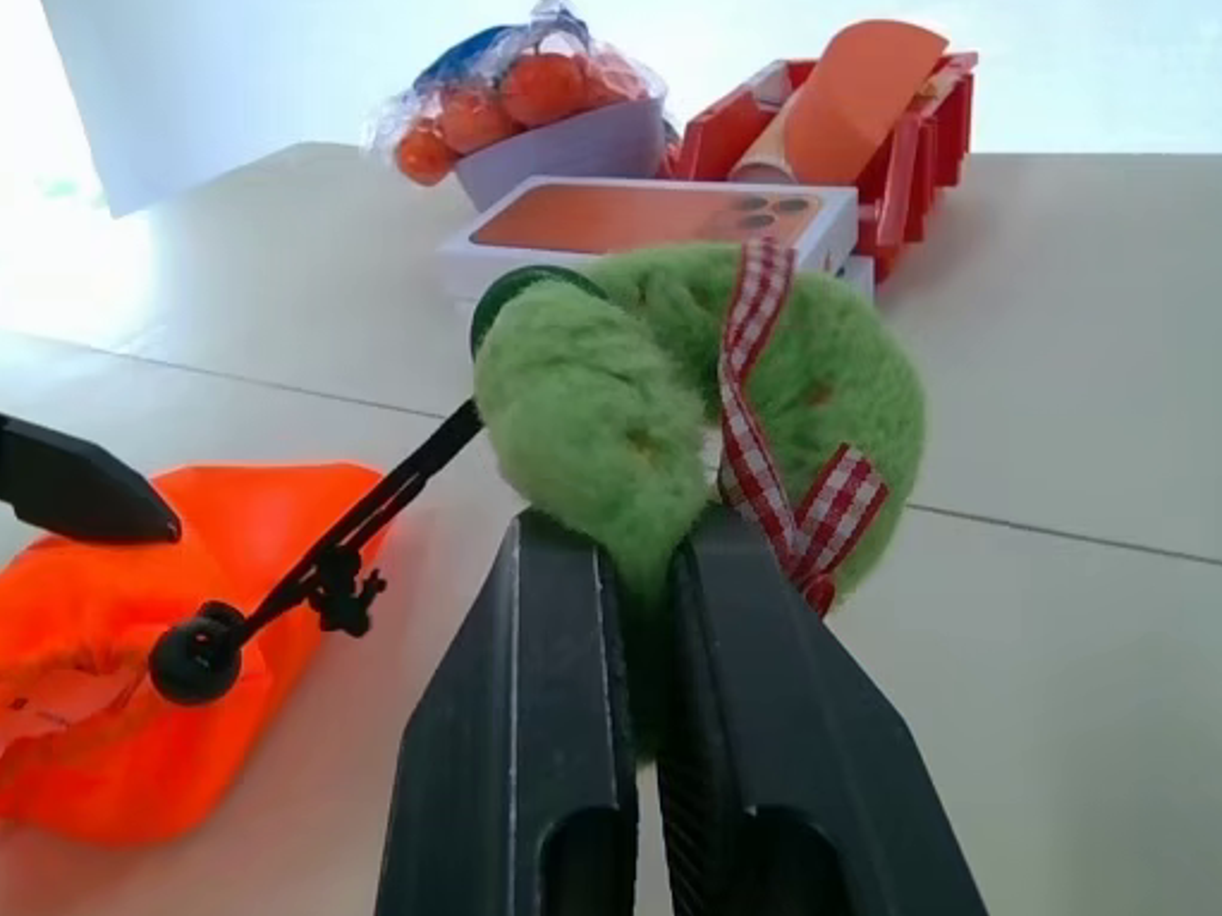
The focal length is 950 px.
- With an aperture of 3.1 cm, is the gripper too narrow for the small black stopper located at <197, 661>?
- No.
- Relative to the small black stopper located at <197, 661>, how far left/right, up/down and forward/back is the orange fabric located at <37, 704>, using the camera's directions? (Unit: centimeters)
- Left: 5.1 cm, down: 1.9 cm, forward: 3.6 cm.
